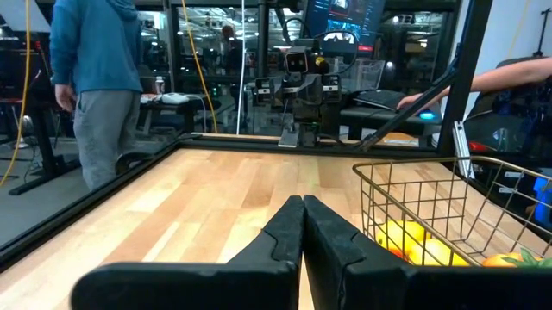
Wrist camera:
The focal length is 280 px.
**Question:** Which of the spot at pixel (145, 105) and the spot at pixel (104, 209) is at the front, depth-wise?
**Answer:** The spot at pixel (104, 209)

**Question:** How much farther away does the spot at pixel (40, 94) sit than the spot at pixel (336, 23)?
**Answer:** 957 mm

**Question:** What is the true 3D distance from the spot at pixel (181, 233) to the spot at pixel (104, 209)?
**Answer:** 154 mm

**Question:** camera to the spot at pixel (169, 211) distance pls
**Answer:** 450 mm

**Question:** How far away from the viewer does the spot at pixel (181, 233) sit?
**Answer:** 393 mm

**Question:** I need the actual distance from the spot at pixel (341, 279) to the spot at pixel (169, 211), not the on-screen one.
**Answer:** 436 mm

